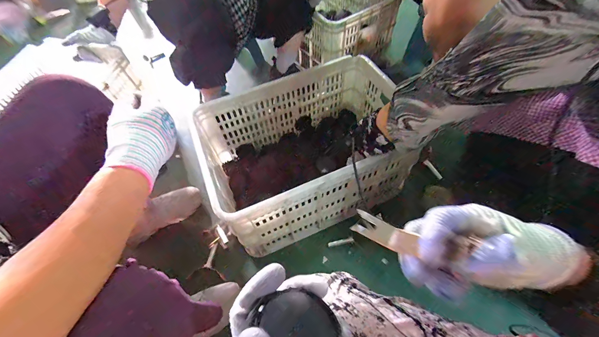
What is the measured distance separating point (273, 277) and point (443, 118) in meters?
0.39

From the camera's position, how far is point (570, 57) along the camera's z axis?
0.31m

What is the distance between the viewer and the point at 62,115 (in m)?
0.49

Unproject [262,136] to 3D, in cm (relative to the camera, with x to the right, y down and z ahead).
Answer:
(-12.1, -10.5, 86.9)

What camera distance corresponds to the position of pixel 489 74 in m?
0.36

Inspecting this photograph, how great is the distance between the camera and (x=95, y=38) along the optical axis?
2.766 ft

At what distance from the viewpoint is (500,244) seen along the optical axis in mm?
210

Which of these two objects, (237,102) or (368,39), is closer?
(237,102)

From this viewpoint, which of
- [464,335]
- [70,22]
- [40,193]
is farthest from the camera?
[70,22]

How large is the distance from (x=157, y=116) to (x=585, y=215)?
26.96 inches

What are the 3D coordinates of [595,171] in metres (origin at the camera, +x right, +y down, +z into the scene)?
(0.441, 0.004, 0.400)

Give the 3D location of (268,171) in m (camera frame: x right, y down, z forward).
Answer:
(-0.112, 0.010, 0.958)

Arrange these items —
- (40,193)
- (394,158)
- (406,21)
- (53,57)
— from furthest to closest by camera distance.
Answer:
(406,21) → (53,57) → (394,158) → (40,193)

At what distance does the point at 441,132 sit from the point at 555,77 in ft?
0.55

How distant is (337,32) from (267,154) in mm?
480

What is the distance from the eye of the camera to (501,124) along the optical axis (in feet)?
1.38

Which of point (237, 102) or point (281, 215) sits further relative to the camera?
point (237, 102)

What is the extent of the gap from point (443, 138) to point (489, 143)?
0.07 m

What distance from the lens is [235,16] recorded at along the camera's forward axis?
0.87 metres

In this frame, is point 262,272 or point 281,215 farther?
point 281,215

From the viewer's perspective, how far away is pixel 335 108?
917 mm

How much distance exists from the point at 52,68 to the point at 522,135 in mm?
1252

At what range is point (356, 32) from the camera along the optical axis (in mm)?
978
